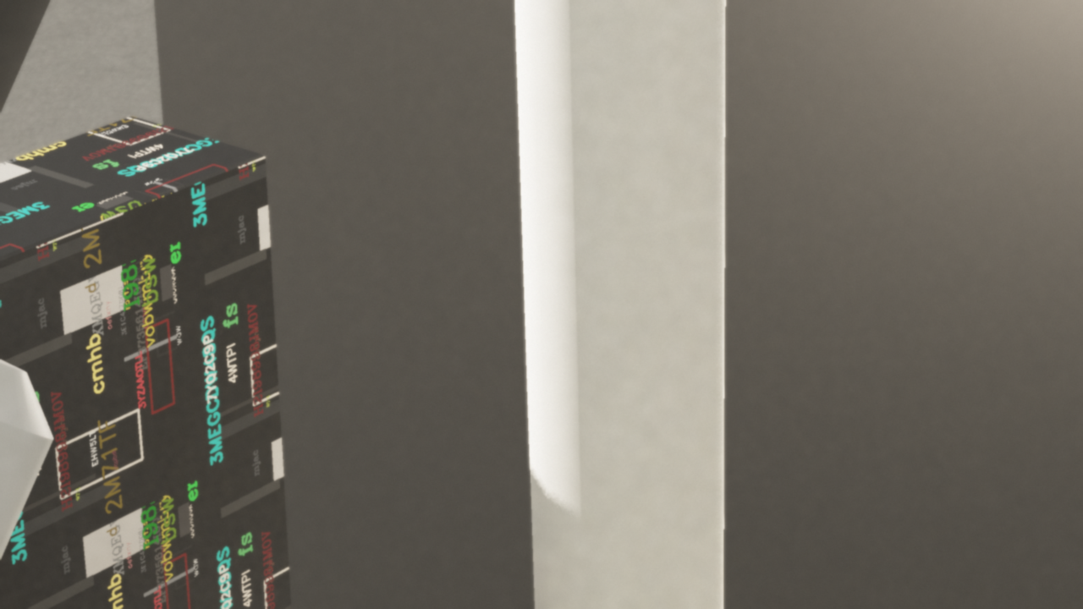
Of the surface at <562, 205> and the surface at <149, 130>, the one nearer the lens is the surface at <562, 205>.
The 3D distance between the surface at <512, 523> and the surface at <562, 205> comes to 64.8 cm.
As for the surface at <568, 92> and the surface at <162, 525>, the farther away is the surface at <162, 525>.
The z-distance from the camera to the surface at <579, 295> is 62.6 cm.
The z-distance from the camera to the surface at <1024, 463> is 119.9 cm.
